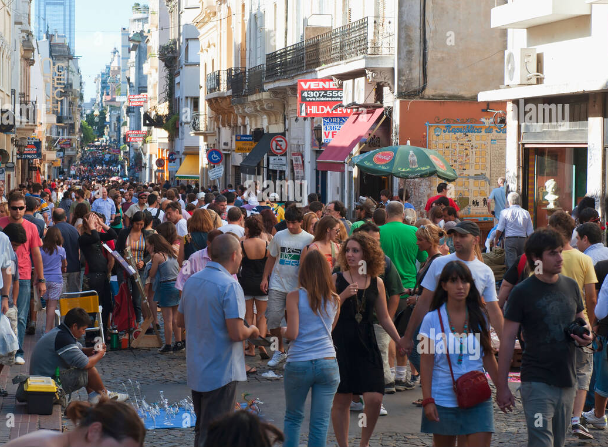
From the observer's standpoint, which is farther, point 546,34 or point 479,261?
point 546,34

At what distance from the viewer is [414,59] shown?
21918 millimetres

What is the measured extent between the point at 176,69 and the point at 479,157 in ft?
153

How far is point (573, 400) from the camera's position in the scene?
19.9ft

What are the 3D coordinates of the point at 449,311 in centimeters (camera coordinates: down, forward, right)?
(54, 576, 90)

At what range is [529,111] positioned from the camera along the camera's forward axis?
1790 centimetres

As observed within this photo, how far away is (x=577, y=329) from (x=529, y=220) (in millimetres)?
10162

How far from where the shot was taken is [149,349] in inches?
474

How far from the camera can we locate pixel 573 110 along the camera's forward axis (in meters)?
16.3

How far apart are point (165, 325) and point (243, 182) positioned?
29192 millimetres

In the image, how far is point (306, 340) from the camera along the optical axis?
6.32 metres

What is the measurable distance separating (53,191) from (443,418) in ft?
123

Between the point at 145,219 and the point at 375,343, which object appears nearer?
the point at 375,343

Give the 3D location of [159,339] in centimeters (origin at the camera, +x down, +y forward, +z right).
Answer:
(151, 1199, -188)

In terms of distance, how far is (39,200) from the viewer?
14485mm

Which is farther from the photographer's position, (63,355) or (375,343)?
(63,355)

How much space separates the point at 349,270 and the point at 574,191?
35.2ft

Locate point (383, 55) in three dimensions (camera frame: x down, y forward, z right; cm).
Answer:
(-399, 2202, 189)

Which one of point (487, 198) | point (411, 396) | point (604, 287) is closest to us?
point (604, 287)

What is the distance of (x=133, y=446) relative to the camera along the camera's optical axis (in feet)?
11.1

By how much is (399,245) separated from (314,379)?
359 centimetres

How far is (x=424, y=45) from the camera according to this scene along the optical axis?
2192 centimetres

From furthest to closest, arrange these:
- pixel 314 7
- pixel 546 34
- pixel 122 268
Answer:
1. pixel 314 7
2. pixel 546 34
3. pixel 122 268
